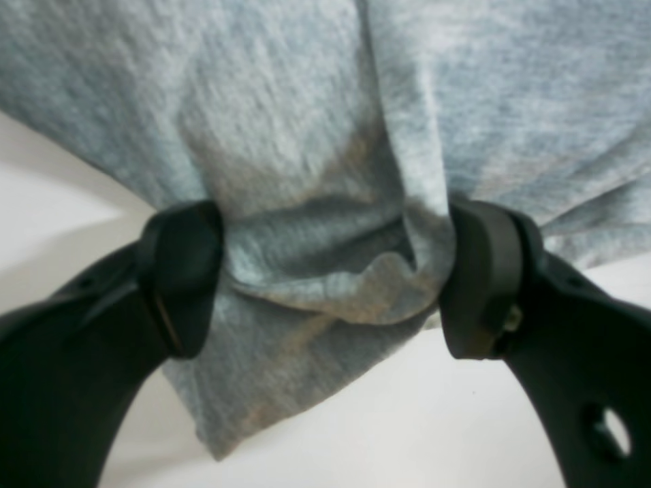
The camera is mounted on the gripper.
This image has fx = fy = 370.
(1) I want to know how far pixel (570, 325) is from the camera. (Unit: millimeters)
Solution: 64mm from the camera.
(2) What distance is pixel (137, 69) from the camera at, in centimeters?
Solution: Depth: 9.2cm.
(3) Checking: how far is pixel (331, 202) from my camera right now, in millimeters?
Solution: Its depth is about 92mm.
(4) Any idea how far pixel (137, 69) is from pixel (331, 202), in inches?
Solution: Estimated: 2.3in.
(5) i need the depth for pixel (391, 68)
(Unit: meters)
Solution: Its depth is about 0.082m.
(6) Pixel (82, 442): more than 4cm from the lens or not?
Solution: Yep
